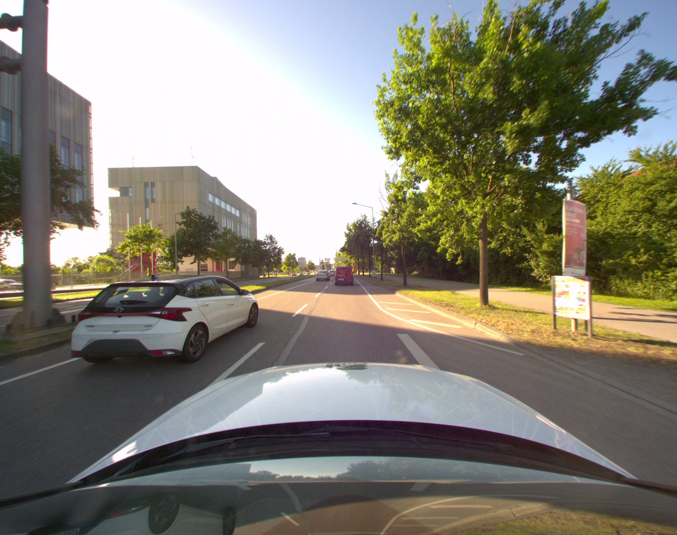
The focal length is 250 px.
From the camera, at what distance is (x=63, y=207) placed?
18972mm

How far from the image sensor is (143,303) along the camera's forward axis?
3.43 meters

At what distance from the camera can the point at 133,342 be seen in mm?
3145

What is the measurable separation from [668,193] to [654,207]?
2.47 ft

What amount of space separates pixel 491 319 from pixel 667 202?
12.1 meters

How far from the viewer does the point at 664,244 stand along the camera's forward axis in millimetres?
10285

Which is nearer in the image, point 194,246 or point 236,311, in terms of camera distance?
point 236,311

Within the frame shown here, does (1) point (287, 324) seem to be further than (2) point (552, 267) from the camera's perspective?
No

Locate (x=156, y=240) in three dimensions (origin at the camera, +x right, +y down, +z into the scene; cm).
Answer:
(-2133, -283, 2895)

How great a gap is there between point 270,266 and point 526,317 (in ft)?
252

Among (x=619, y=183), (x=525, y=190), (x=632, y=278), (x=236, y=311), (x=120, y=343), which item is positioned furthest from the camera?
(x=619, y=183)

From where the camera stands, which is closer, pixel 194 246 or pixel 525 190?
pixel 525 190

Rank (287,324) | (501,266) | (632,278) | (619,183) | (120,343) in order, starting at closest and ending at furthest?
(120,343)
(287,324)
(632,278)
(619,183)
(501,266)

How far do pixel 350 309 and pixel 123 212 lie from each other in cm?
6142

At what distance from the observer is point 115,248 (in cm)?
2574

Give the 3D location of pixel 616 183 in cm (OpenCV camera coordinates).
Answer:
(1470, -437, 1363)

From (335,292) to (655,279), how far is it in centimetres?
1444

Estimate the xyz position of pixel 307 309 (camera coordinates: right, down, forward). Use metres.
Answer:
(-1.37, 1.66, 9.76)

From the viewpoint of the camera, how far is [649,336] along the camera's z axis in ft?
17.3

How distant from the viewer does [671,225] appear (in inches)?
444

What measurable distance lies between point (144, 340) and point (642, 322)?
34.4 feet

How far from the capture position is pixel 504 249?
18.1 meters

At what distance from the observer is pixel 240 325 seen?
6116 mm
